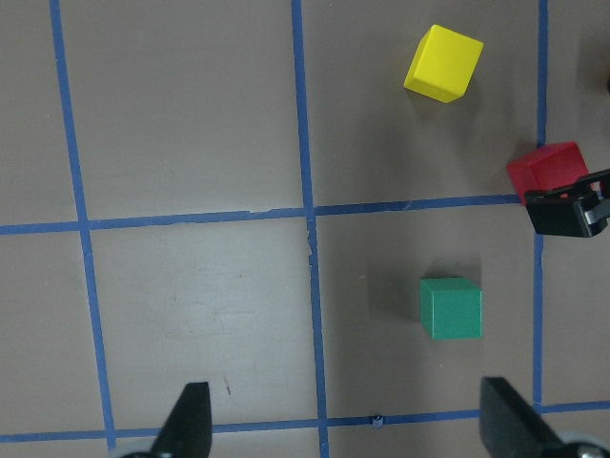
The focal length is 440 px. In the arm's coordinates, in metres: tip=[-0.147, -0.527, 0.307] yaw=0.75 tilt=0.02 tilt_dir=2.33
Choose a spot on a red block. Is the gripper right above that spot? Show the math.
Red block: pixel (554, 166)
Spot straight below the gripper: (321, 258)
Gap right in the picture ≈ 0.215 m
Gap up in the picture ≈ 0.090 m
Picture right, in the arm's axes = (cos(yaw), sin(yaw)) = (cos(0.75), sin(0.75)) = (0.732, 0.682)
Picture up, in the arm's axes = (-sin(yaw), cos(yaw)) = (-0.682, 0.732)
Move = gap right × picture right + gap up × picture up = 0.215 × (0.732, 0.682) + 0.090 × (-0.682, 0.732) = (0.096, 0.213) m
Target = tip + move = (-0.147, -0.527) + (0.096, 0.213) = (-0.051, -0.314) m
Length of the move = √(0.096² + 0.213²) = 0.234 m
Lined up (within 0.02 m)? 0.234 ≥ 0.02, so no
